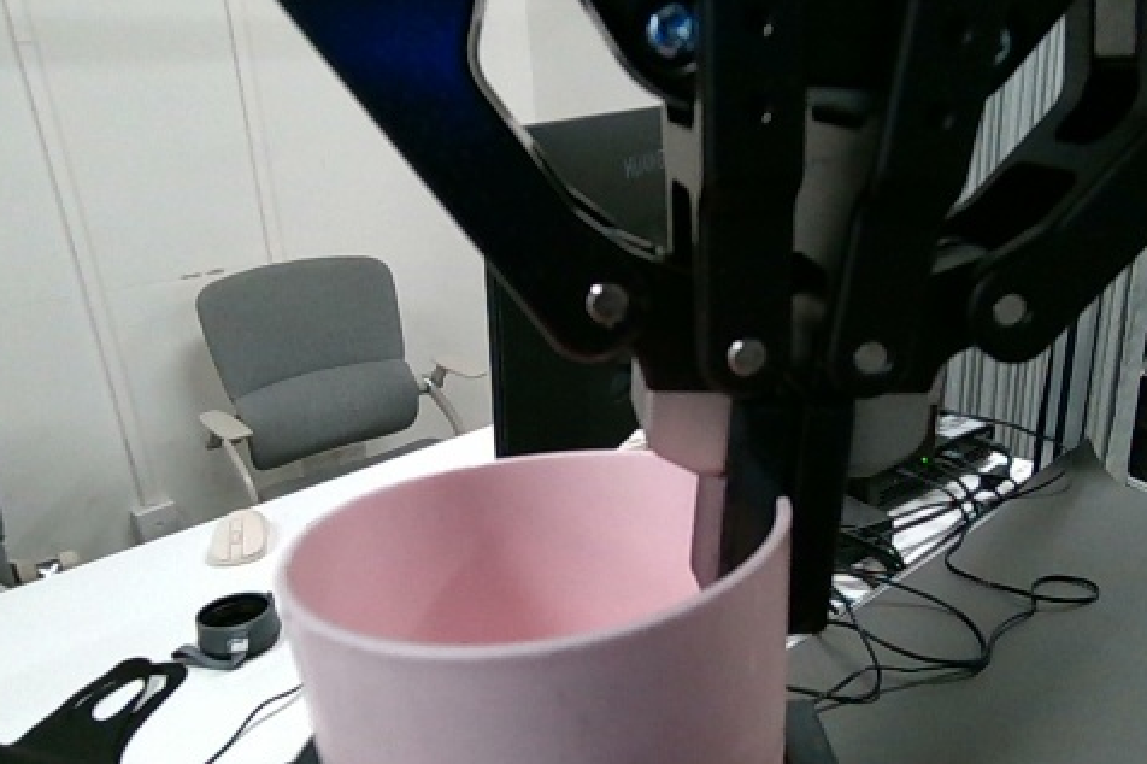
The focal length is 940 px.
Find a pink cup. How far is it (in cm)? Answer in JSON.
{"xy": [550, 719], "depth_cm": 9.6}
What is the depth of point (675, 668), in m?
0.10
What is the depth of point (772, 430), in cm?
13.1
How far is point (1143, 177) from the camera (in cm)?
12.6
